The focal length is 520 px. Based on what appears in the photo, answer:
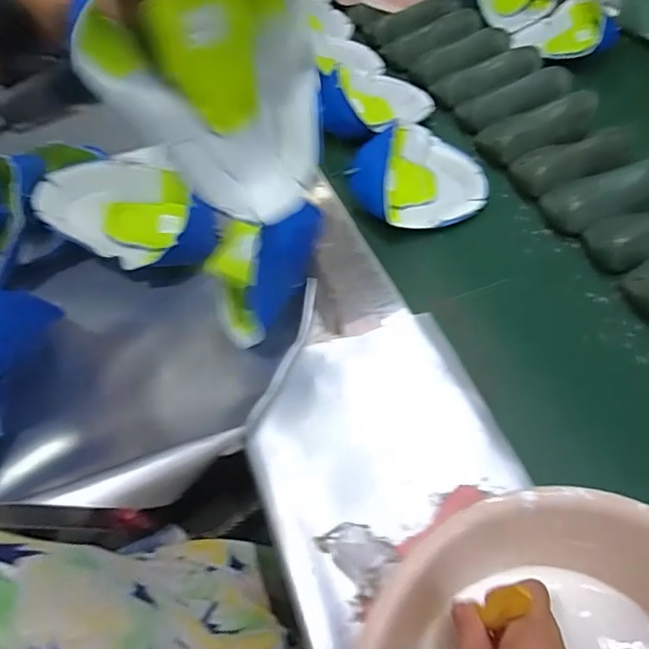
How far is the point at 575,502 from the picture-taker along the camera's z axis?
1.230 feet

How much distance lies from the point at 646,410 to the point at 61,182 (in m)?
0.78

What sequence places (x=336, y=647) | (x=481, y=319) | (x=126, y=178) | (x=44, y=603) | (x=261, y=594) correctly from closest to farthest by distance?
(x=44, y=603) → (x=336, y=647) → (x=261, y=594) → (x=481, y=319) → (x=126, y=178)

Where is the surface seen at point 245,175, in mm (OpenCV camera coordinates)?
(-63, -127, 448)

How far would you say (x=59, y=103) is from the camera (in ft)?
1.35

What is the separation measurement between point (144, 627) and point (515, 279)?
584 millimetres

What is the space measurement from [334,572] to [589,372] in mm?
378

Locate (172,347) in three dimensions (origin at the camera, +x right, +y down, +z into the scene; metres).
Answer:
(-0.174, 0.025, 0.650)

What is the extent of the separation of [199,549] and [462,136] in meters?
0.78

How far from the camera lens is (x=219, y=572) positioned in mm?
513

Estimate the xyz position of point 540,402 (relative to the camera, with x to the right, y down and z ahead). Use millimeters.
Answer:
(265, 94, 600)

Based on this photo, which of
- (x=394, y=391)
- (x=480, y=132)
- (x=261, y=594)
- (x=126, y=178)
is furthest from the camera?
(x=480, y=132)

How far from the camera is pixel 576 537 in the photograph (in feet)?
1.30

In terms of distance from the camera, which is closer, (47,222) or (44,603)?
(44,603)

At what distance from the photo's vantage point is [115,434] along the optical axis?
0.58 m

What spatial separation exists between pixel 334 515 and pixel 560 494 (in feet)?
0.72

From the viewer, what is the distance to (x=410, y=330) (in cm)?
63.2

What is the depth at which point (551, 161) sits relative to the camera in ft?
2.49

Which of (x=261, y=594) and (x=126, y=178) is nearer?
(x=261, y=594)

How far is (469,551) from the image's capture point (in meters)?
0.44

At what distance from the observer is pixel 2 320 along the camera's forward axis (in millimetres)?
527

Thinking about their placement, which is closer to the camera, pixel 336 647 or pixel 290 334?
pixel 336 647

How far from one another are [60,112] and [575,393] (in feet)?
1.92
